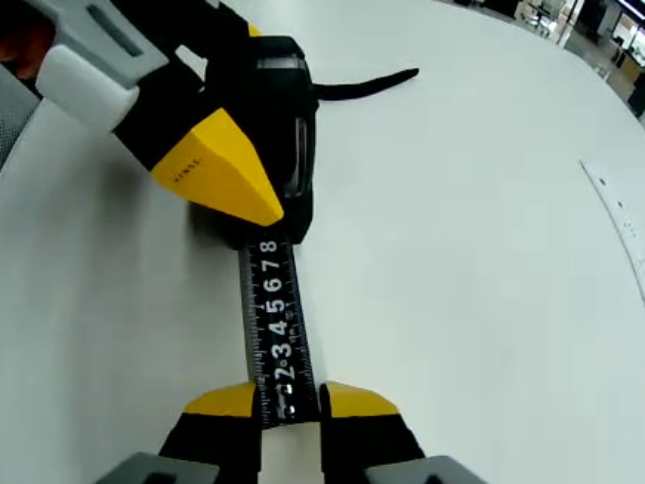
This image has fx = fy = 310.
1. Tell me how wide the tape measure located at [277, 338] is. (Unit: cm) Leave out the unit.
2.3
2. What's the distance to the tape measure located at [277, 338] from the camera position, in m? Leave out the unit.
0.117
